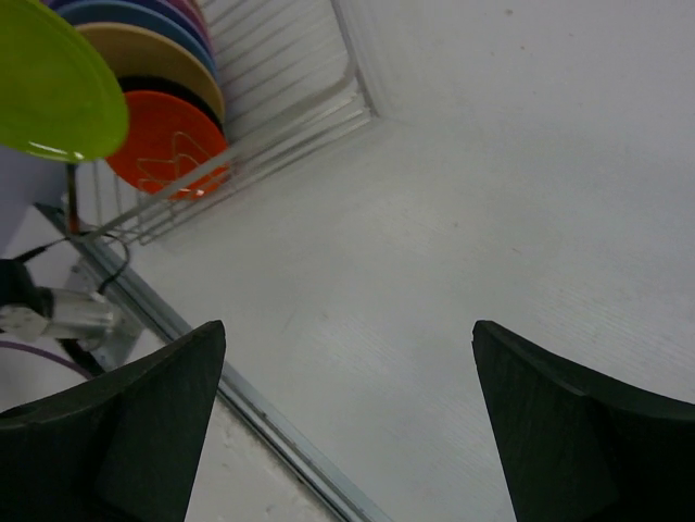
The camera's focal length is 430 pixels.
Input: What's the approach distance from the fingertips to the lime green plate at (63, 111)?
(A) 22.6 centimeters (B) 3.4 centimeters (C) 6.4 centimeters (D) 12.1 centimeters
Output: (A) 22.6 centimeters
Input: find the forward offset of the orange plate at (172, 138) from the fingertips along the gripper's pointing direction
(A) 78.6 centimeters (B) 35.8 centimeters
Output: (B) 35.8 centimeters
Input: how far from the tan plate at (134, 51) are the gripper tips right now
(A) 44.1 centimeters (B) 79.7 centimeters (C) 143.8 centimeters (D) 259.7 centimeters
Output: (A) 44.1 centimeters
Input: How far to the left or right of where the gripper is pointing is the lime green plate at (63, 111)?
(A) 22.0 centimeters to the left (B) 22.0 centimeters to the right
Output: (A) 22.0 centimeters to the left
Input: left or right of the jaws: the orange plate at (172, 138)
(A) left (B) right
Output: (A) left
